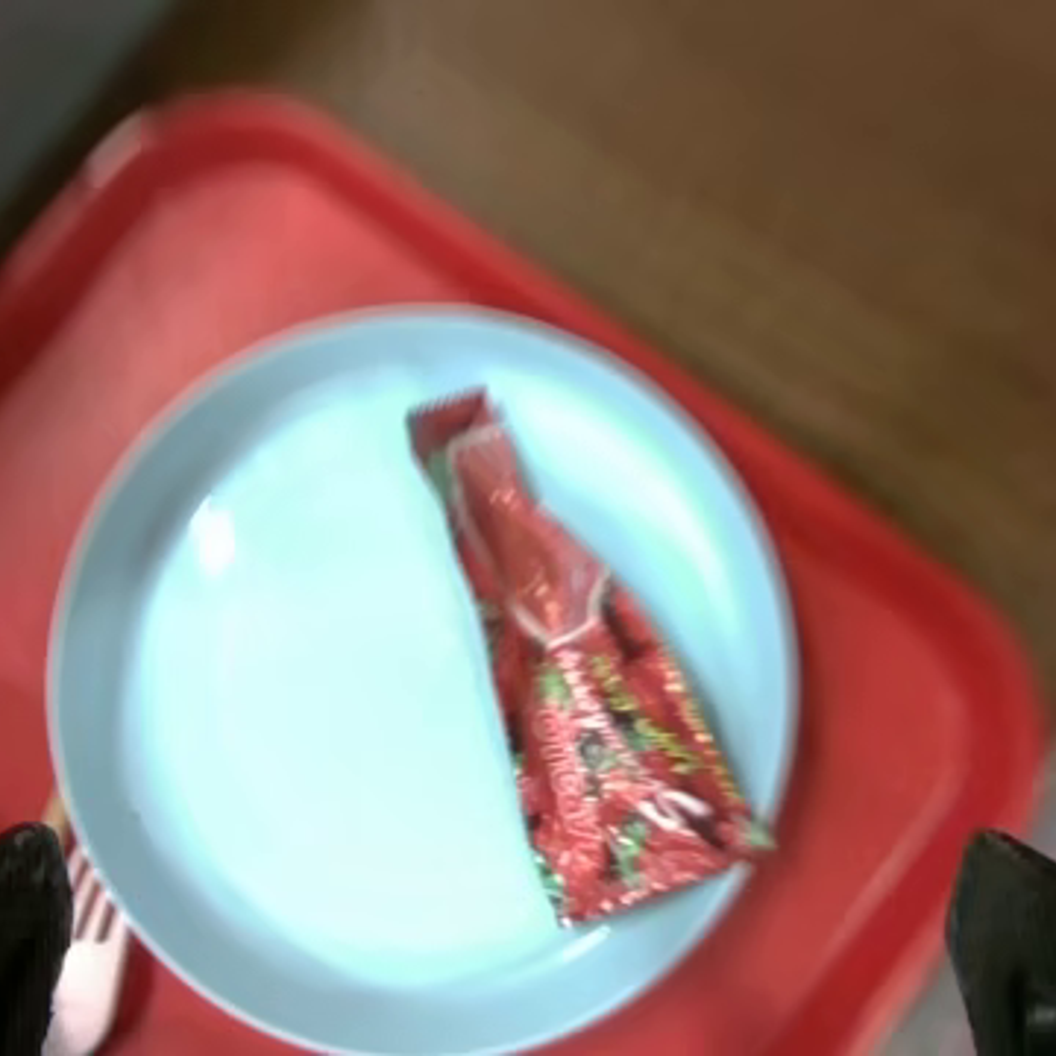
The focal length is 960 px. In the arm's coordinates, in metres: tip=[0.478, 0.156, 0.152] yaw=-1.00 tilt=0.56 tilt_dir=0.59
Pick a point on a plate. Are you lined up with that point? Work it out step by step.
Plate: at (277, 734)
Spot straight below the gripper: (516, 744)
Offset right in the picture ≈ -0.062 m
Offset up in the picture ≈ 0.001 m
Picture right, in the arm's axes = (cos(yaw), sin(yaw)) = (cos(-1.00), sin(-1.00)) = (0.540, -0.841)
Picture up, in the arm's axes = (-sin(yaw), cos(yaw)) = (0.841, 0.540)
Move = offset right · picture right + offset up · picture up = -0.062 · (0.540, -0.841) + 0.001 · (0.841, 0.540) = (-0.033, 0.053) m
Goal = tip + move = (0.478, 0.156) + (-0.033, 0.053) = (0.445, 0.209) m
Length of the move = √((-0.033)² + 0.053²) = 0.062 m
Lined up (within 0.02 m)? 0.062 ≥ 0.02, so no
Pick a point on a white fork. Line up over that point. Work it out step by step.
White fork: at (101, 937)
Spot straight below the gripper: (516, 744)
Offset right in the picture ≈ -0.106 m
Offset up in the picture ≈ -0.051 m
Picture right, in the arm's axes = (cos(yaw), sin(yaw)) = (cos(-1.00), sin(-1.00)) = (0.540, -0.841)
Picture up, in the arm's axes = (-sin(yaw), cos(yaw)) = (0.841, 0.540)
Move = offset right · picture right + offset up · picture up = -0.106 · (0.540, -0.841) + (-0.051) · (0.841, 0.540) = (-0.100, 0.062) m
Goal = tip + move = (0.478, 0.156) + (-0.100, 0.062) = (0.378, 0.218) m
Length of the move = √((-0.100)² + 0.062²) = 0.118 m
Already lined up (within 0.02 m)? 0.118 ≥ 0.02, so no
